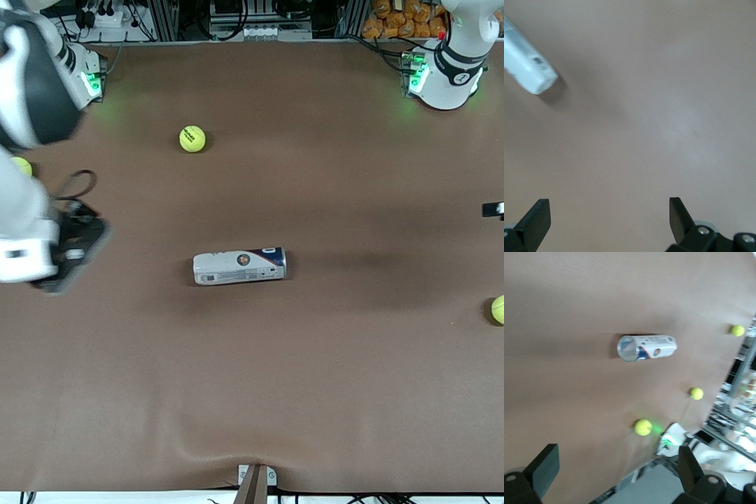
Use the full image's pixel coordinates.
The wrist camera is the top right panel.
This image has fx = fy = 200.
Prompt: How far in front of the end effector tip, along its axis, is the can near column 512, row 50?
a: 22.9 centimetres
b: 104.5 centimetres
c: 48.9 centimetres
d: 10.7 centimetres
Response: a

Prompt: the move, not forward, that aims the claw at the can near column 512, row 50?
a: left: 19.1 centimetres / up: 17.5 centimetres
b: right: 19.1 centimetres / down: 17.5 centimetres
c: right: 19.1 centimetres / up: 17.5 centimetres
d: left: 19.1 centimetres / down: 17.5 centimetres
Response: a

